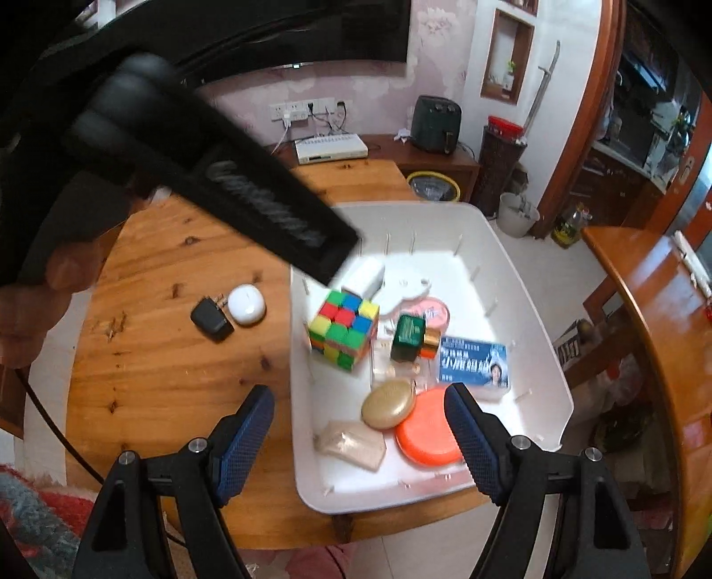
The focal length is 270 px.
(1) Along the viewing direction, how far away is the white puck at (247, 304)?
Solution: ~30.8 centimeters
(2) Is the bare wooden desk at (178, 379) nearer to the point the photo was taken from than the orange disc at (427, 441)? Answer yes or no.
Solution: no
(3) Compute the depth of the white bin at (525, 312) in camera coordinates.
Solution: ~25.2 centimeters
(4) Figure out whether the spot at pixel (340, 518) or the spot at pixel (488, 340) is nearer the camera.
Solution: the spot at pixel (340, 518)
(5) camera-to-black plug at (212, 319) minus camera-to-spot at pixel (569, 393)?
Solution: ~10.5 centimeters
